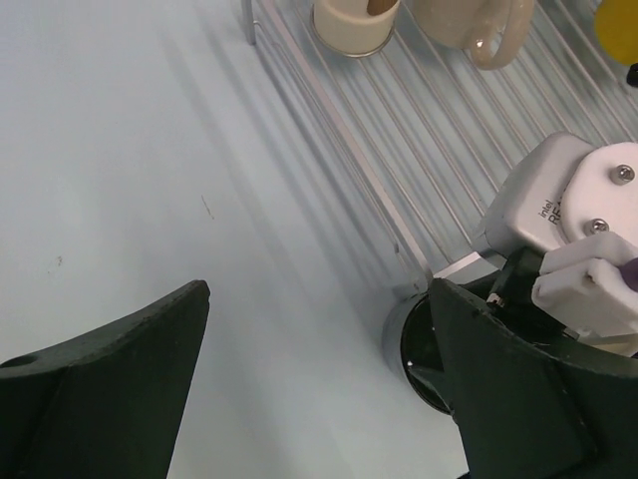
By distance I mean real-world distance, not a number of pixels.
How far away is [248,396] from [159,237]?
162mm

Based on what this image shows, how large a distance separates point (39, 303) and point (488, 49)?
1.436ft

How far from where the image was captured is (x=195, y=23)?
393 millimetres

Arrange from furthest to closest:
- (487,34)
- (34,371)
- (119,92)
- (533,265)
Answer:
1. (119,92)
2. (487,34)
3. (533,265)
4. (34,371)

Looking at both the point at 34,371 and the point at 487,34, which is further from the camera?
the point at 487,34

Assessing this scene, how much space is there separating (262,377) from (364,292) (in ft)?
0.381

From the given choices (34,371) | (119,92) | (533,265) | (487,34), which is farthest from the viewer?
(119,92)

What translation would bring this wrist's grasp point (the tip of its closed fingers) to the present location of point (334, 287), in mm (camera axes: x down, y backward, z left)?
(24, -205, -13)

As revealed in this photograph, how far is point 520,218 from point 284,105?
1.014ft

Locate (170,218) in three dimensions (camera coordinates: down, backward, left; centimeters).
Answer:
(-2.2, -35.6, 13.9)

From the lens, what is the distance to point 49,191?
353 mm

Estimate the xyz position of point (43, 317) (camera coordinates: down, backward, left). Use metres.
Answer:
(0.065, -0.333, 0.241)

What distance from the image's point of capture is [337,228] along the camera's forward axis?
36.5 centimetres

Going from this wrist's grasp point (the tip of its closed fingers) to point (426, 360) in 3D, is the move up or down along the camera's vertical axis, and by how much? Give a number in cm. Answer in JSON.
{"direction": "down", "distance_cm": 6.3}

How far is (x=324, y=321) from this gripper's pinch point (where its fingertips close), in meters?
0.206

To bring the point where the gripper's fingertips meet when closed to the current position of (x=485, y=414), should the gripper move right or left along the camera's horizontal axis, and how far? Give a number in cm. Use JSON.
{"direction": "right", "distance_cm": 4.4}

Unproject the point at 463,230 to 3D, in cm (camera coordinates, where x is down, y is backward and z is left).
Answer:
(-1.2, -36.9, -13.3)

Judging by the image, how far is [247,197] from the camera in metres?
0.364

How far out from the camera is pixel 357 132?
0.382 metres

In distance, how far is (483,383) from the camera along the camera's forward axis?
0.100 m

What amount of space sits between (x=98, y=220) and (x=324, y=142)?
0.726 ft

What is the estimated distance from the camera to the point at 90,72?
0.376 meters

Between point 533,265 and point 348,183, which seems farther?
point 348,183

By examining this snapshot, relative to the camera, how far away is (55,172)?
35.6cm

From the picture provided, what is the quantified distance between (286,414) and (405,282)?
0.512 feet

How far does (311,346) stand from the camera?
0.344 metres

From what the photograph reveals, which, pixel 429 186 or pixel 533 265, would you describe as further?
pixel 429 186
